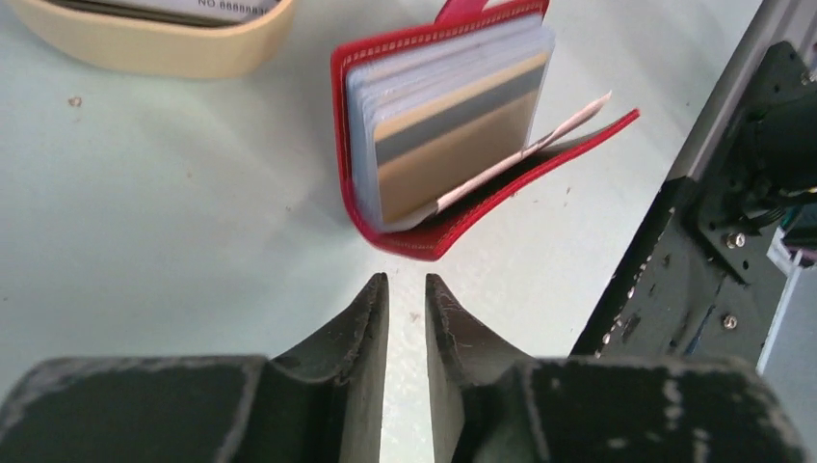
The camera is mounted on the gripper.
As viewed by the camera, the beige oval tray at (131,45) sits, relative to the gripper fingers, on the left.
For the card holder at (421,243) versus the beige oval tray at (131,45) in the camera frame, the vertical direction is down.
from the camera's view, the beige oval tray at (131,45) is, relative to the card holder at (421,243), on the left.
